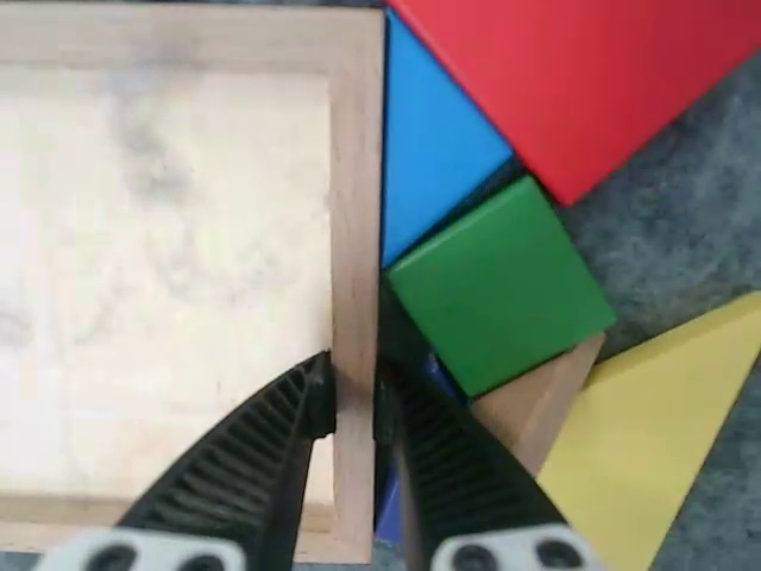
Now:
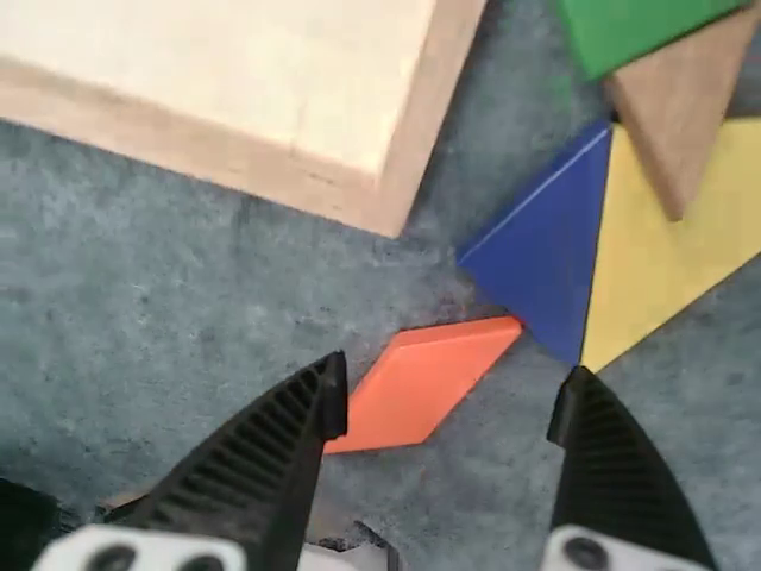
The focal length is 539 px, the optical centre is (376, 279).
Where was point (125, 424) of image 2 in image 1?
out of view
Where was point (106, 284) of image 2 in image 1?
out of view
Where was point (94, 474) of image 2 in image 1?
out of view
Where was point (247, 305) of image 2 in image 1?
out of view
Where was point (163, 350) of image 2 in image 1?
out of view
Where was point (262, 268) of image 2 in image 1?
out of view
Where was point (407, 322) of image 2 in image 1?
out of view
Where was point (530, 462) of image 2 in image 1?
out of view
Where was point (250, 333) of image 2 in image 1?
out of view
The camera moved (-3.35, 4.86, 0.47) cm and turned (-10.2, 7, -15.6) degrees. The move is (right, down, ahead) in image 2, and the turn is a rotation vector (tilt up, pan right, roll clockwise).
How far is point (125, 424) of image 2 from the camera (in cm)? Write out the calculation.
In image 1: out of view, so can't triangulate
Depth by eye ~ 18.2 cm
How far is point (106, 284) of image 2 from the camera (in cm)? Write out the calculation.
In image 1: out of view, so can't triangulate
Depth by eye ~ 15.7 cm
